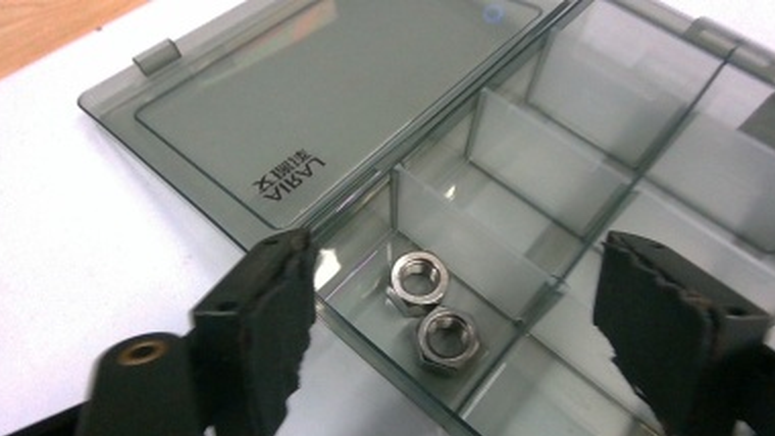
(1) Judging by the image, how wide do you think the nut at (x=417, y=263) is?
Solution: 0.9 inches.
